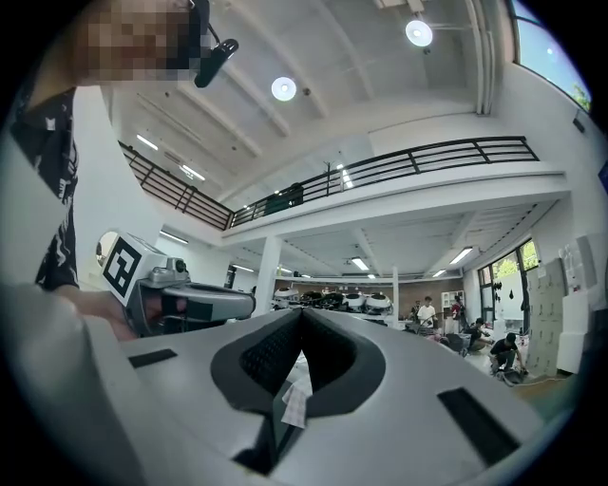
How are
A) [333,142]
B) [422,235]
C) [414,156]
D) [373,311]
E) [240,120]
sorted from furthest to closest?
[240,120] > [333,142] > [422,235] > [414,156] > [373,311]

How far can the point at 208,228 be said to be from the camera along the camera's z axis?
424.2 cm

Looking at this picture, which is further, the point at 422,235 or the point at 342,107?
the point at 342,107

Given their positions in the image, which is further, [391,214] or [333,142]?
[333,142]

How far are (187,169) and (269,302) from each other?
7561mm

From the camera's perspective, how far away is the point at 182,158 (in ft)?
17.72

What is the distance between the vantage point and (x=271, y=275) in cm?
273.5

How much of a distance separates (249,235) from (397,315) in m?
3.40

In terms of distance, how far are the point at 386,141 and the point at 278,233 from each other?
3219 millimetres

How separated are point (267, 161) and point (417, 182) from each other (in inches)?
198.64

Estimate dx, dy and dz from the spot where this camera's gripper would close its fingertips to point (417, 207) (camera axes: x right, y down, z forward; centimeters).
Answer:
(150.7, -46.4, 145.5)

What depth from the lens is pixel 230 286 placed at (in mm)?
8192

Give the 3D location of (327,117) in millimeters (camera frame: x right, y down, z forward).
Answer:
(826, -4071, 3923)

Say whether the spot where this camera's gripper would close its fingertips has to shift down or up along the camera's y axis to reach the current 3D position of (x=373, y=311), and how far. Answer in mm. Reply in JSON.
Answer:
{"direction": "down", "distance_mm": 802}

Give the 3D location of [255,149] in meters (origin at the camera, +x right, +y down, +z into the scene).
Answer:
(-1.953, -3.683, 5.206)

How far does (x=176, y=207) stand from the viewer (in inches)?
137.61

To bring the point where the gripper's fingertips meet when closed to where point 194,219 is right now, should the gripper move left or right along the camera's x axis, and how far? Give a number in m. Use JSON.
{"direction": "left", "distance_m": 3.397}

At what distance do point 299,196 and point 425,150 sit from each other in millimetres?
2779

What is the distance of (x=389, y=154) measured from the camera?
7.464ft

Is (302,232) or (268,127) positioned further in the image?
(268,127)

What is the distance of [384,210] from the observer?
1.82m

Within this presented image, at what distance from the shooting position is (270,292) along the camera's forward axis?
2648 millimetres

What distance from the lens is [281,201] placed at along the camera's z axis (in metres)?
3.62

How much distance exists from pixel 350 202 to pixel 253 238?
237.4 centimetres

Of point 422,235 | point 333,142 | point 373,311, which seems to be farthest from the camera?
point 333,142

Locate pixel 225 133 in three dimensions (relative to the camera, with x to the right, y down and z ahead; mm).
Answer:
(-3100, -4260, 4615)

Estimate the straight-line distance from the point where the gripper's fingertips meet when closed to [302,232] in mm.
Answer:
2550
